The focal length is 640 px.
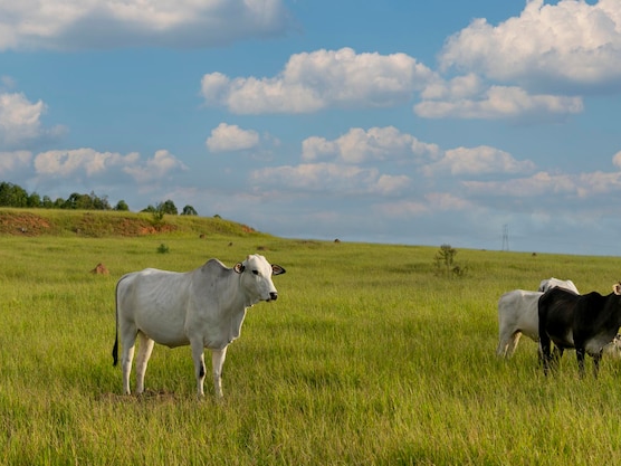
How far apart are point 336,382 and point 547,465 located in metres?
4.08

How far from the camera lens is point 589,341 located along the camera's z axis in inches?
368

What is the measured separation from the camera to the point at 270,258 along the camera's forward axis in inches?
1671

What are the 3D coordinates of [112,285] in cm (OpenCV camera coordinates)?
(-733, 194, 2381)

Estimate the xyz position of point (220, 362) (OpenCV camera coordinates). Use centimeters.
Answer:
(-123, 177, 876)

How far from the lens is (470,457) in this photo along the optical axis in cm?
564

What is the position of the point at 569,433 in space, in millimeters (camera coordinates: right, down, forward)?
(2530, 1957, 6243)

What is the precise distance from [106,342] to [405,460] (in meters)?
8.72

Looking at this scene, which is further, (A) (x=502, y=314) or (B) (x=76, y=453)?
(A) (x=502, y=314)

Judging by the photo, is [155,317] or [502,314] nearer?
[155,317]

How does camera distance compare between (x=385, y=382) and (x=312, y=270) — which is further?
(x=312, y=270)

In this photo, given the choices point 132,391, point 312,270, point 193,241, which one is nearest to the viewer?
point 132,391

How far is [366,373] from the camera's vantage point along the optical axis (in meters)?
9.85

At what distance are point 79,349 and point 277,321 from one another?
4.87 meters

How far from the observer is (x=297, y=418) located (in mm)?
7139

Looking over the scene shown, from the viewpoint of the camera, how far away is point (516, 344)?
11572mm

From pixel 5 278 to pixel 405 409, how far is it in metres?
24.3

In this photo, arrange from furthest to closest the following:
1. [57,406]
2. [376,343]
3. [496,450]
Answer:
[376,343]
[57,406]
[496,450]

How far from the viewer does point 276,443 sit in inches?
258

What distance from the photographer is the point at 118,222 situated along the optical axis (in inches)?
3018

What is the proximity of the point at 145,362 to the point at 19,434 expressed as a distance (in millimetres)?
2806

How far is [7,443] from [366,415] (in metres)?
3.78

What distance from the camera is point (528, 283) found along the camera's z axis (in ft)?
90.1
